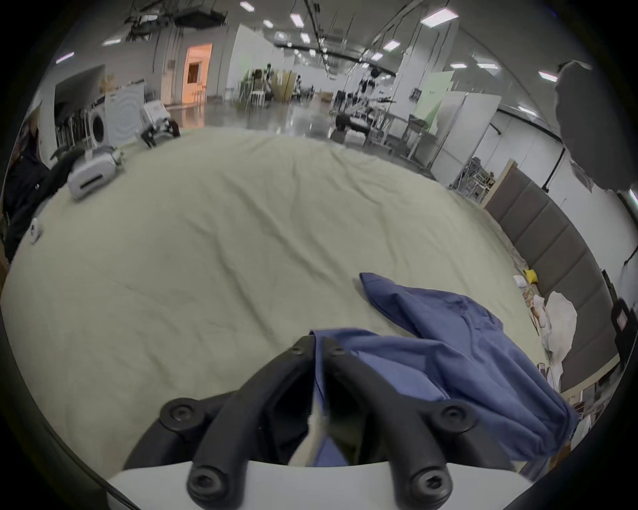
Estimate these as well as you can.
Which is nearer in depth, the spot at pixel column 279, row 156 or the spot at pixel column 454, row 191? spot at pixel column 279, row 156
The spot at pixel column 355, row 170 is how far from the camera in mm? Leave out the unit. 539
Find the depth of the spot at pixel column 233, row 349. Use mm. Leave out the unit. 155
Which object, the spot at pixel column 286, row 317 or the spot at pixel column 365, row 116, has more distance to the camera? spot at pixel column 365, row 116
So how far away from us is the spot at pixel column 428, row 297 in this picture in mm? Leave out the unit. 252
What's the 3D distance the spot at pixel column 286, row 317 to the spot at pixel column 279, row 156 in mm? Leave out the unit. 456
